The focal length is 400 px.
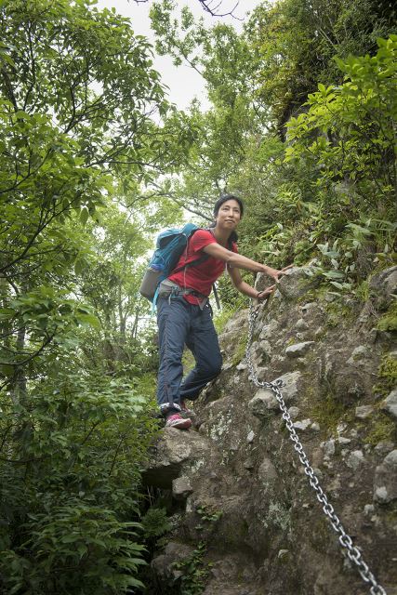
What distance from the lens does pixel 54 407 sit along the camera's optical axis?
3008 mm

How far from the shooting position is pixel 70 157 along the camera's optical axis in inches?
123

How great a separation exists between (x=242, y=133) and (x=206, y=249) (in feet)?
27.8

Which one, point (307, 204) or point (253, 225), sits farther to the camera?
point (253, 225)

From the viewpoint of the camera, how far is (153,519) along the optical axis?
4070 millimetres

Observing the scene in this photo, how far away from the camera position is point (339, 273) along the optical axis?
4277 millimetres

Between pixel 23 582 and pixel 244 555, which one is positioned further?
pixel 244 555

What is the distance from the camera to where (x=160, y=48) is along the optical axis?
50.8 ft

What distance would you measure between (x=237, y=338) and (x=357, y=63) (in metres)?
4.03

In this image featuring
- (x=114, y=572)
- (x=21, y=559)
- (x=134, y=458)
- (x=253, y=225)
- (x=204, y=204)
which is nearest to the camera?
(x=21, y=559)

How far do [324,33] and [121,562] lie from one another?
328 inches

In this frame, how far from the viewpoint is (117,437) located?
3926 mm

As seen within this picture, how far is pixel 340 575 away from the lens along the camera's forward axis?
232 centimetres

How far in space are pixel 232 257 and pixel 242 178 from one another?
163 inches

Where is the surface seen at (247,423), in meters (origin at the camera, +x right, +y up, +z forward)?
(0.51, -1.30, 4.16)

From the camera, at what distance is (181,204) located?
16.1 m

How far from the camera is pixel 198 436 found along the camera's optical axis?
466cm

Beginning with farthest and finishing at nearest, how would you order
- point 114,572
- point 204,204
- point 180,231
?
point 204,204 > point 180,231 > point 114,572

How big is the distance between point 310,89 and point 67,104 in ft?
15.4

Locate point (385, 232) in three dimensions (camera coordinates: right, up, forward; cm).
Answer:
(186, 64, 401)

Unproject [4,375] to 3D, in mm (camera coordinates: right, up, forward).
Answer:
(-1510, -603, 3137)

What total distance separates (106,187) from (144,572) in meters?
3.46

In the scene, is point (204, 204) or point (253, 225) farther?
point (204, 204)
